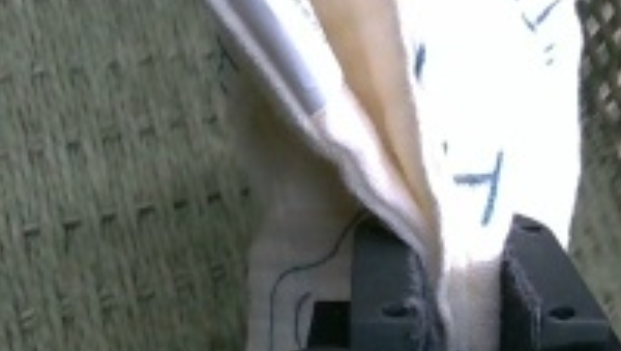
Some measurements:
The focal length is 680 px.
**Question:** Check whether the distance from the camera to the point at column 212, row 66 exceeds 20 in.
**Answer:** no

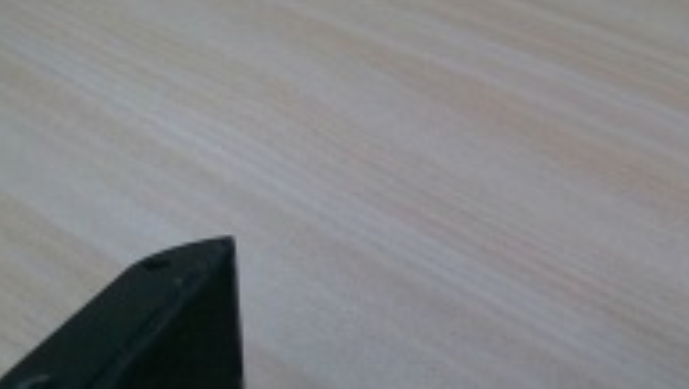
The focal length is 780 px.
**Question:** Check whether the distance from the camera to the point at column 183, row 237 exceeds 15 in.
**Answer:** no

